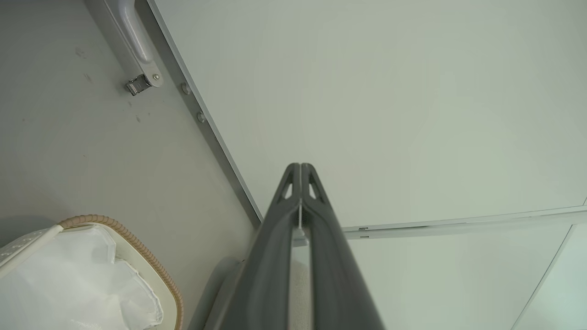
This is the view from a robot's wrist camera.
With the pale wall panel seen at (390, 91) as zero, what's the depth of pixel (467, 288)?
Around 0.386 m
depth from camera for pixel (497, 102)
Around 0.525 m
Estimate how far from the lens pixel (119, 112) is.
Around 0.507 m
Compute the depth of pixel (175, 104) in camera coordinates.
Around 0.678 m
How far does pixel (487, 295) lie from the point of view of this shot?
Around 0.970 m
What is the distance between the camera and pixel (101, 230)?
Around 0.312 m
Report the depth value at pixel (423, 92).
Around 0.554 m
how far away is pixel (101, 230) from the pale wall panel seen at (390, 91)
Around 0.648 m
